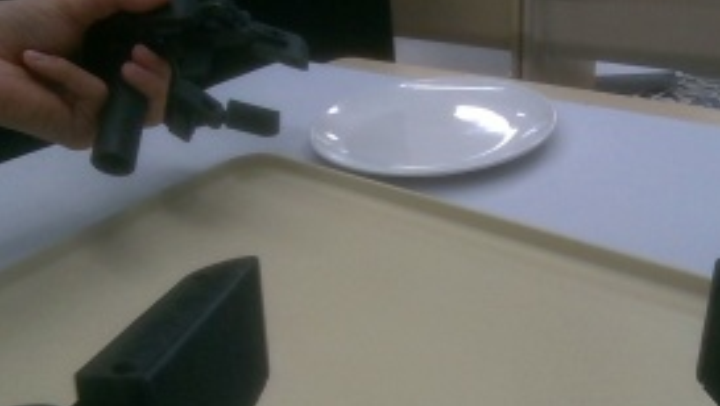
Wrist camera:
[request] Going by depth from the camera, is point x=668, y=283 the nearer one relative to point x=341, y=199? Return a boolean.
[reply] true
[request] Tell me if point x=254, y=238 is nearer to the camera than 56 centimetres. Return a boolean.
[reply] true
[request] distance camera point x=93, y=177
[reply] 50.0 centimetres
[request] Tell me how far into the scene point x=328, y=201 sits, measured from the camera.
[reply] 40.9 centimetres
